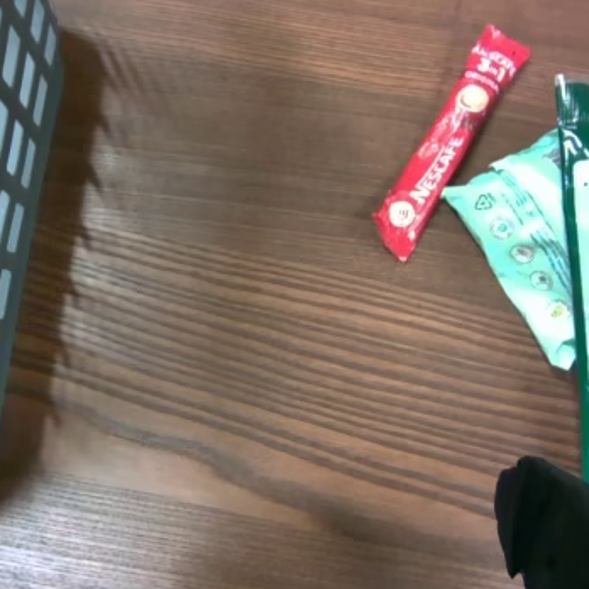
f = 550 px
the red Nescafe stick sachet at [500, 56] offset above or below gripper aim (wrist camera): 2 in up
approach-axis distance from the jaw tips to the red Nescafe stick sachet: 12 in
